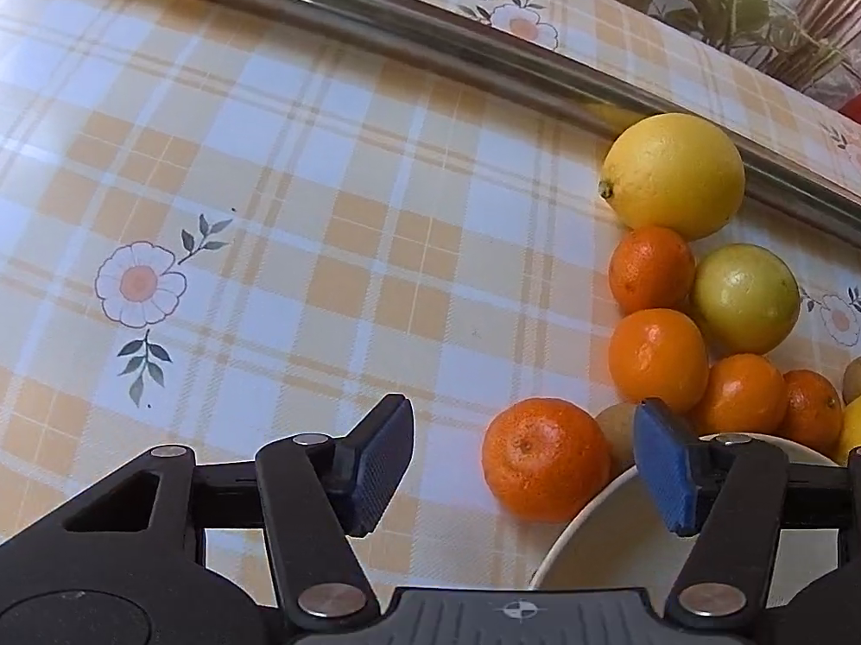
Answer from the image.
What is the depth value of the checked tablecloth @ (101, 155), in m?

0.197 m

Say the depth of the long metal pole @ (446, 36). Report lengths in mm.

266 mm

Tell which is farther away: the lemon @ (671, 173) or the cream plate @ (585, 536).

The lemon

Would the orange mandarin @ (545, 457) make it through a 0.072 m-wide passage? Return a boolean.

True

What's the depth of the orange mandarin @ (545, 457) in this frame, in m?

0.179 m

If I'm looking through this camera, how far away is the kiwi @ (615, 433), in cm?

20.3 cm

